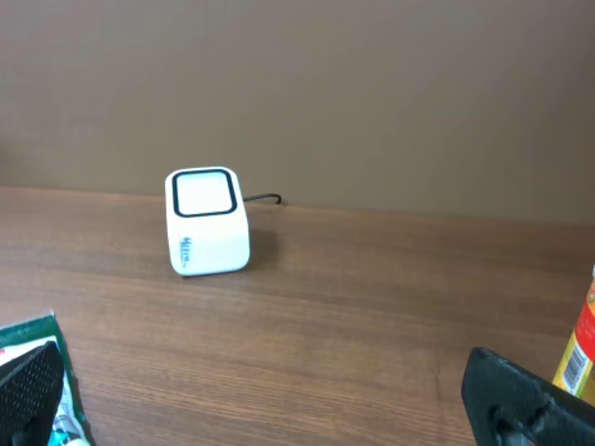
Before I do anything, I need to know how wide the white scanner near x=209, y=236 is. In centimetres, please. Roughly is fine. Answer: 9 cm or so.
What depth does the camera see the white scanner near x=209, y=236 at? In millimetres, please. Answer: Somewhere near 455 mm.
